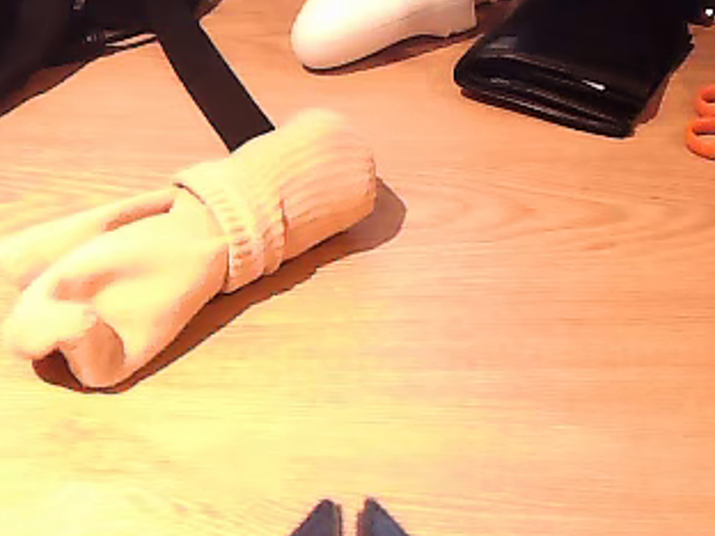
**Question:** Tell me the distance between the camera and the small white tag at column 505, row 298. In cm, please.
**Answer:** not in this picture

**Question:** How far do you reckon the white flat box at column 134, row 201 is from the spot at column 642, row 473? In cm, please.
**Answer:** not found

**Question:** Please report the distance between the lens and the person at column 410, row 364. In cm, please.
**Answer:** can't see any person

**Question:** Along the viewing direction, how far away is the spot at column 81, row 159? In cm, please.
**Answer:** 49.4

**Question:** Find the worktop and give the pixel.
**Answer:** column 615, row 424

